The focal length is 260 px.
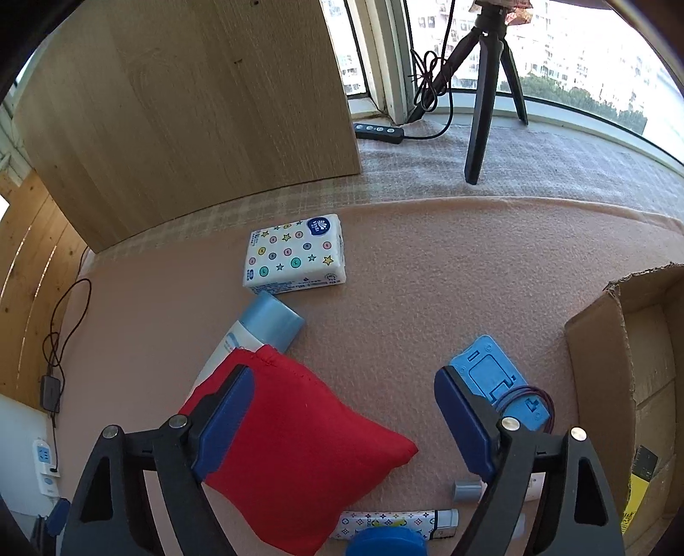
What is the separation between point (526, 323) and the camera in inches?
6.01

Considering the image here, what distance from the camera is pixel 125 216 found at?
0.289m

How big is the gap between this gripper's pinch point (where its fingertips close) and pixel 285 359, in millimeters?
37

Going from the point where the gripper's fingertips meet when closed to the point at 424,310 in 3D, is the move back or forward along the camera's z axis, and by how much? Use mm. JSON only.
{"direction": "forward", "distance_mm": 46}

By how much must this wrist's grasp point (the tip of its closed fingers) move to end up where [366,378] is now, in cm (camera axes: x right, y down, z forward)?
(1.4, 1.6, 3.6)

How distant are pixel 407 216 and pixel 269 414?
0.181m

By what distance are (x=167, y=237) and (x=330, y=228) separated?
250 millimetres

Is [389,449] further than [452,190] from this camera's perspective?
No

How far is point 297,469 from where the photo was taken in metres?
0.110

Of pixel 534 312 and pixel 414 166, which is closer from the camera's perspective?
pixel 534 312

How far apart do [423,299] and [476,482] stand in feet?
0.423

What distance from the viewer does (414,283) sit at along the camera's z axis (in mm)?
185

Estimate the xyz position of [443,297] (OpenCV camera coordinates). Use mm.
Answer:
(70, 0, 175)

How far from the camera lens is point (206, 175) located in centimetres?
24.8

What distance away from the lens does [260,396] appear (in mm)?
127

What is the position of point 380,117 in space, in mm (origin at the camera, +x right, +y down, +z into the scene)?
(49, -238, 290)

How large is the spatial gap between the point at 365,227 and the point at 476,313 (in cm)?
11.2

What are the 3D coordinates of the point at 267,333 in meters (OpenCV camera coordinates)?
(-0.049, 0.023, 0.165)

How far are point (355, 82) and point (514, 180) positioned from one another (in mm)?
246

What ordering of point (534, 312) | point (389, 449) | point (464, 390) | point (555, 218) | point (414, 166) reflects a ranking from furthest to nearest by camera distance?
point (414, 166) > point (555, 218) > point (534, 312) > point (389, 449) > point (464, 390)

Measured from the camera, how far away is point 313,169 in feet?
0.806

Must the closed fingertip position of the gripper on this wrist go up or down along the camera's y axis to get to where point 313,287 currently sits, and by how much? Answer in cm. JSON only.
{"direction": "up", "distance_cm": 4.4}

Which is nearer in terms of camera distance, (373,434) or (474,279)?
(373,434)

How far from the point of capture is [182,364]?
201mm

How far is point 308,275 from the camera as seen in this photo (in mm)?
180

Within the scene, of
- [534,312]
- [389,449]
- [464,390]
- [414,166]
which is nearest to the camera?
[464,390]

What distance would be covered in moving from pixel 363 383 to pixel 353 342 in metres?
0.029
